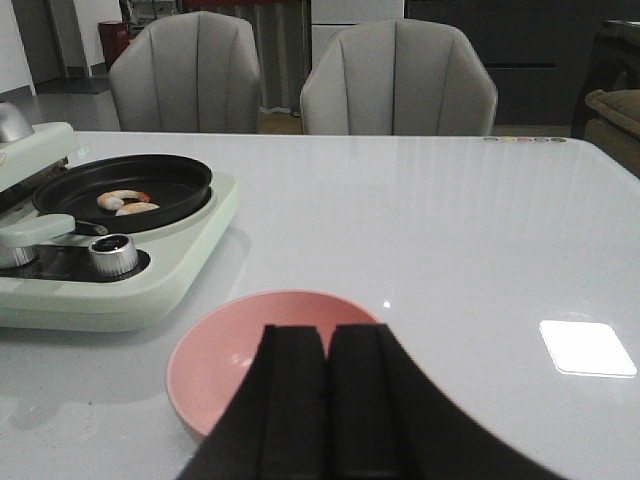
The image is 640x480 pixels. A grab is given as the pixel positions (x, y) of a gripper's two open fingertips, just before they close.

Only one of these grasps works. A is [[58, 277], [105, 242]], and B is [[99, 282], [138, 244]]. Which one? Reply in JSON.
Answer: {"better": "B", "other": "slips"}

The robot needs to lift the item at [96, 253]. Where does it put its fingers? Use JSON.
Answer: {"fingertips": [[75, 269], [151, 254]]}

